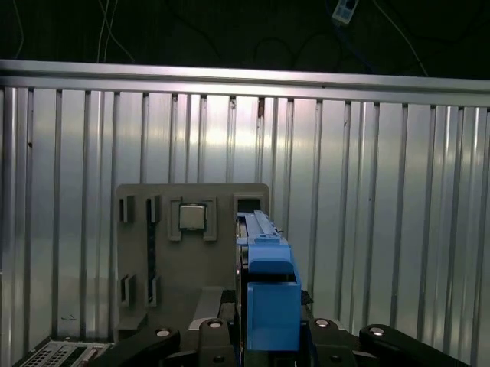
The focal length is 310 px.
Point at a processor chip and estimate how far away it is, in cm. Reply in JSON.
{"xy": [192, 218], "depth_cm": 40.1}
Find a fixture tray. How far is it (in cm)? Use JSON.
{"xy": [192, 276], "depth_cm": 41.7}
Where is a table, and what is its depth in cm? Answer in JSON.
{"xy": [383, 230], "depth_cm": 42.6}
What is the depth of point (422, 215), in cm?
42.6
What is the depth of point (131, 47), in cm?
122.5
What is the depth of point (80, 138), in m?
0.419
